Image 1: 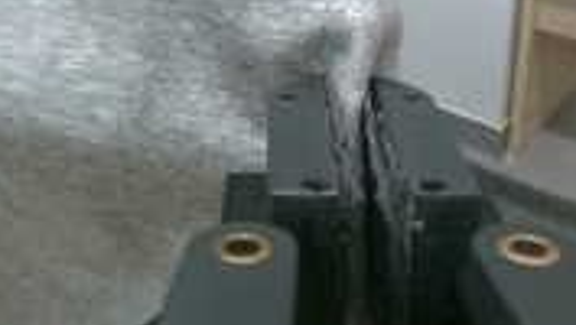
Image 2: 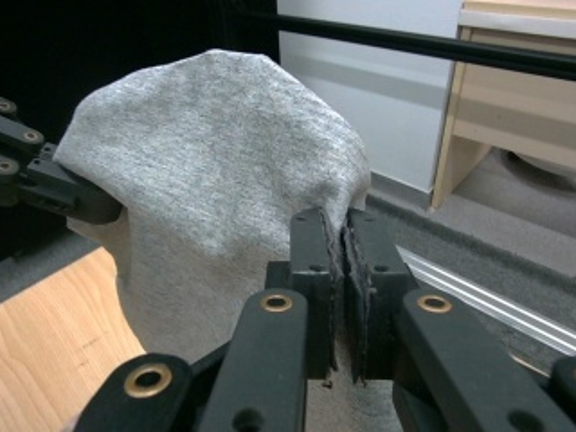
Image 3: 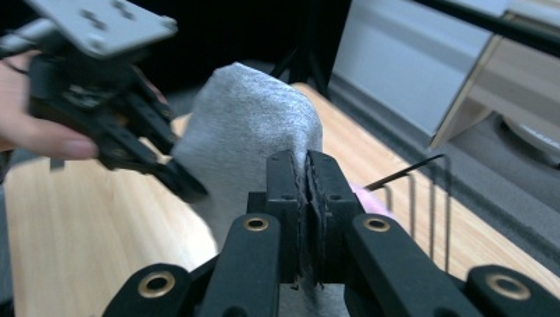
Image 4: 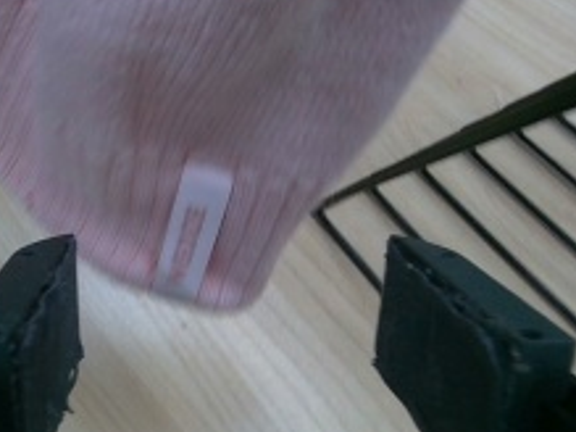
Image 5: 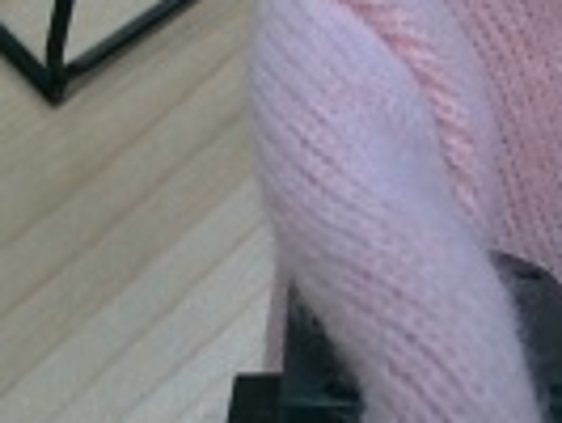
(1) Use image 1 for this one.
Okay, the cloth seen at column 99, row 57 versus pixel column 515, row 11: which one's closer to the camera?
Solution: the cloth seen at column 99, row 57
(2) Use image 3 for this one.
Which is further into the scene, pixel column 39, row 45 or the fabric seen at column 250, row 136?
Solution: pixel column 39, row 45
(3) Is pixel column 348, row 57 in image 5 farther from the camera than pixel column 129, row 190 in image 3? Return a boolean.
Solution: false
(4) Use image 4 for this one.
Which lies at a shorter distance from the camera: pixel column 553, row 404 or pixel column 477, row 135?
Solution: pixel column 553, row 404
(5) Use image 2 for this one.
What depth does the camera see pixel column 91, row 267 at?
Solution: about 0.55 metres
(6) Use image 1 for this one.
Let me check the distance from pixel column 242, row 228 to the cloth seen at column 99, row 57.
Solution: about 0.08 metres
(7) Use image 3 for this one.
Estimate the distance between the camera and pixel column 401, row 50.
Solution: about 1.45 metres
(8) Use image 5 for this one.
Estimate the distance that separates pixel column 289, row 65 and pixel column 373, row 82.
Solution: about 0.01 metres
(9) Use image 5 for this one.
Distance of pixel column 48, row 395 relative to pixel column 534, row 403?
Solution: about 0.10 metres
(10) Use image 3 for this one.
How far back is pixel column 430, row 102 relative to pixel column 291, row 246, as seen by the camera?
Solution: about 1.36 metres
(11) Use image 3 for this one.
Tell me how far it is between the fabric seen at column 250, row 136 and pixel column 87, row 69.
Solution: about 0.12 metres
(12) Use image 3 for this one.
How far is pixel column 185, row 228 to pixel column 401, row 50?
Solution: about 1.39 metres
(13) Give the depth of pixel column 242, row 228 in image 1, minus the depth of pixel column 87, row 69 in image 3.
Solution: -0.10 metres
